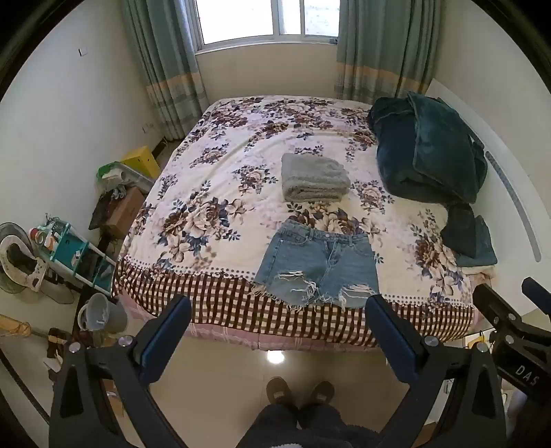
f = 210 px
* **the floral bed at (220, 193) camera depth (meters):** 0.98
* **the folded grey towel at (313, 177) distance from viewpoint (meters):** 0.89
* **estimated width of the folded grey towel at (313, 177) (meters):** 0.30
